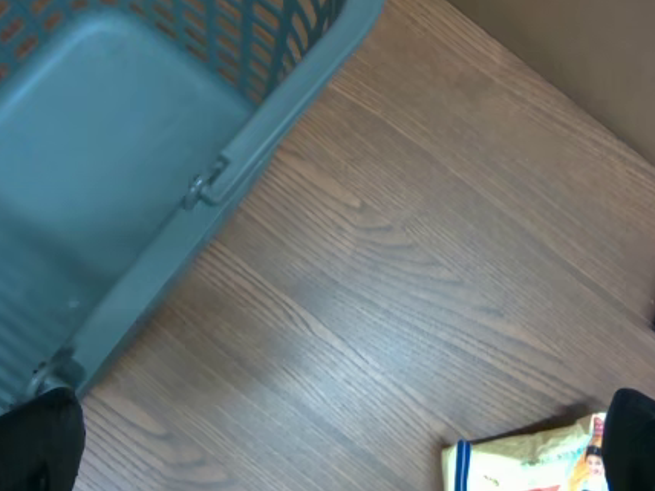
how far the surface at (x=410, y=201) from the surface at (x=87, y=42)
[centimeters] ~35.0 cm
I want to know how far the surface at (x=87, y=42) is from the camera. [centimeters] ~46.9 cm
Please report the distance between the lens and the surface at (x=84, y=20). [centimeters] ~46.2 cm
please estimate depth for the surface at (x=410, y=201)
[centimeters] ~51.8 cm
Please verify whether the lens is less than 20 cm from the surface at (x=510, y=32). No
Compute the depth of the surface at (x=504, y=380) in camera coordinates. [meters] ~0.502 m
